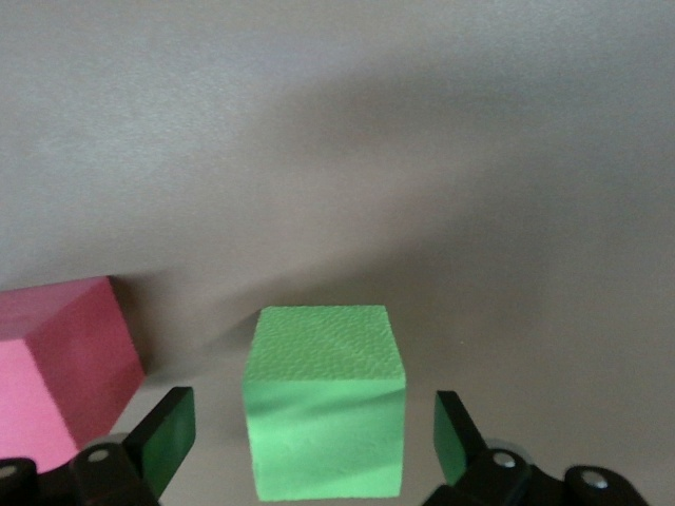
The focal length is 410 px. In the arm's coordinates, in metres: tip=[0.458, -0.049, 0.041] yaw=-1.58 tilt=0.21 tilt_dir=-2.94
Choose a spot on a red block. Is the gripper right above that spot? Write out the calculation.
Red block: pixel (71, 373)
Going straight down, the gripper lands at: (315, 412)
Gap right in the image: about -0.093 m
Gap up in the image: about 0.021 m
Image right, in the arm's axes = (cos(yaw), sin(yaw)) = (cos(-1.58), sin(-1.58)) = (-0.009, -1.000)
Image up, in the arm's axes = (-sin(yaw), cos(yaw)) = (1.000, -0.009)
Move = gap right * image right + gap up * image up = -0.093 * (-0.009, -1.000) + 0.021 * (1.000, -0.009) = (0.022, 0.093) m
Goal = tip + move = (0.458, -0.049) + (0.022, 0.093) = (0.480, 0.044) m
Length of the move = sqrt(0.022^2 + 0.093^2) = 0.096 m
Lined up (within 0.02 m)? 0.096 >= 0.02, so no
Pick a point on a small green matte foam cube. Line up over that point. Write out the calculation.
Small green matte foam cube: pixel (324, 376)
Going straight down, the gripper lands at: (315, 412)
Gap right in the image: about 0.004 m
Gap up in the image: about 0.021 m
Image right, in the arm's axes = (cos(yaw), sin(yaw)) = (cos(-1.58), sin(-1.58)) = (-0.009, -1.000)
Image up, in the arm's axes = (-sin(yaw), cos(yaw)) = (1.000, -0.009)
Move = gap right * image right + gap up * image up = 0.004 * (-0.009, -1.000) + 0.021 * (1.000, -0.009) = (0.021, -0.004) m
Goal = tip + move = (0.458, -0.049) + (0.021, -0.004) = (0.479, -0.053) m
Length of the move = sqrt(0.021^2 + (-0.004)^2) = 0.021 m
Already lined up (within 0.02 m)? 0.021 >= 0.02, so no
